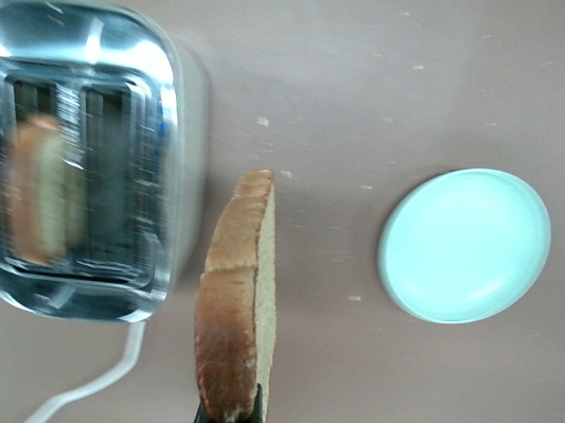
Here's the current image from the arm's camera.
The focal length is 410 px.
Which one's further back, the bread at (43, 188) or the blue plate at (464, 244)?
The blue plate.
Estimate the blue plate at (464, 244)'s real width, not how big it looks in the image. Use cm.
20.8 centimeters.
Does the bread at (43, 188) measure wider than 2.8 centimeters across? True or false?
True.
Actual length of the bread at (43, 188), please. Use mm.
111 millimeters.
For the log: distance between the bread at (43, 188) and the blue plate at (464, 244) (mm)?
466 millimeters.
